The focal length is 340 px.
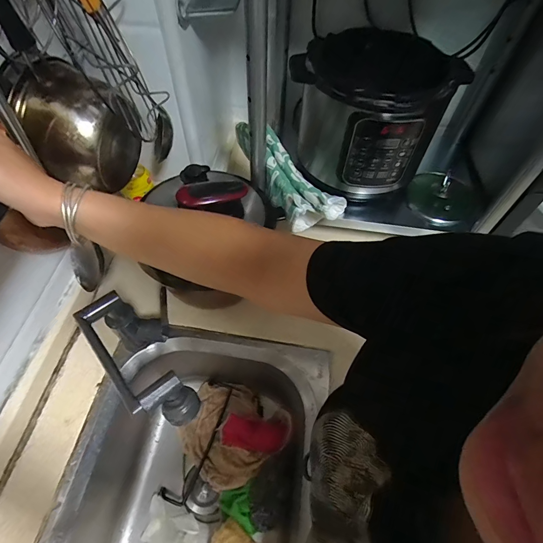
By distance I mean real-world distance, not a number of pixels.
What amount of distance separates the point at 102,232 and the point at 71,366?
1.272 feet

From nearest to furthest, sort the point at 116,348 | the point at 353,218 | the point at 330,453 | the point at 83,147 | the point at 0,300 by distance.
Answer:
the point at 330,453, the point at 83,147, the point at 0,300, the point at 116,348, the point at 353,218

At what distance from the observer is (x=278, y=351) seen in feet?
2.120

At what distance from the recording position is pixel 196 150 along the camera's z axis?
0.685m

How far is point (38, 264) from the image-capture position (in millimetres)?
554

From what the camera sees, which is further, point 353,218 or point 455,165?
point 455,165

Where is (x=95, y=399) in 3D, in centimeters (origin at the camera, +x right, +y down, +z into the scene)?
(-30.6, 22.2, 58.4)

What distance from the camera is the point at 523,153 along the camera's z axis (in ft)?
3.040

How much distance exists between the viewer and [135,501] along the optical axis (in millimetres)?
671

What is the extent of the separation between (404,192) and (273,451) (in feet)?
2.034

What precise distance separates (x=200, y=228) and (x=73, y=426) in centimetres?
44.6

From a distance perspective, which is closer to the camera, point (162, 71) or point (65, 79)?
point (65, 79)

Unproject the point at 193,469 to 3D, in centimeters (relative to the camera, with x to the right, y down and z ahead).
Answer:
(-16.2, 41.5, 70.4)

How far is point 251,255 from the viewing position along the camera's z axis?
1.183 ft

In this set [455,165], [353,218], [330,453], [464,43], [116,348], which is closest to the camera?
[330,453]

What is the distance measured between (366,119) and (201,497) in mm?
785

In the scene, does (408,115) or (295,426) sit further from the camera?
(295,426)

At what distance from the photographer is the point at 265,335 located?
649mm

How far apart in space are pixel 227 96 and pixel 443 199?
0.603m

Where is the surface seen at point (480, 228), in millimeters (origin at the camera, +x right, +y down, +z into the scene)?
(420, -87, 676)

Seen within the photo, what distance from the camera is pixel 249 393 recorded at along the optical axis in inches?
30.13

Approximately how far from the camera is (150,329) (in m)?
0.595

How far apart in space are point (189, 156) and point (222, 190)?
0.591 ft
